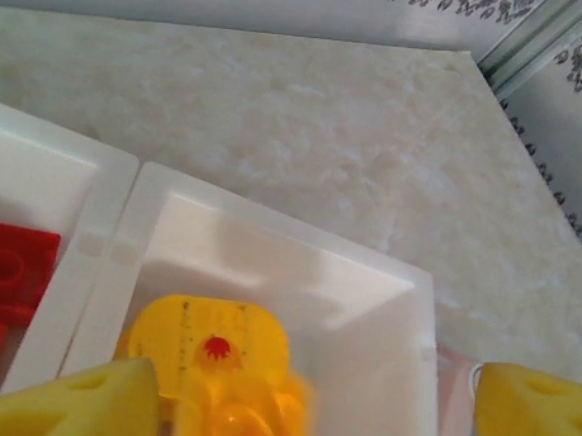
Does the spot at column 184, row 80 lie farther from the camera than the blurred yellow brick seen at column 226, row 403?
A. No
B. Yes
B.

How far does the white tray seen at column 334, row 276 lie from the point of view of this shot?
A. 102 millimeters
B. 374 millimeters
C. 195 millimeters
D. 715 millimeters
C.

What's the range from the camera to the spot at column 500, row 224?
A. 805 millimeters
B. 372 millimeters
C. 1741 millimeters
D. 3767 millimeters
B.

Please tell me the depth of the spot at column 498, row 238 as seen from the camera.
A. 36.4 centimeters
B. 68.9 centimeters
A.

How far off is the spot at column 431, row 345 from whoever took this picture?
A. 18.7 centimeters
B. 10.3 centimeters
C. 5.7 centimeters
A.

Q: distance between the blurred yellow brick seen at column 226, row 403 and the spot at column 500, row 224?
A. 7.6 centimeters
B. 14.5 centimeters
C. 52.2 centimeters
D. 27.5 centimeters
D.

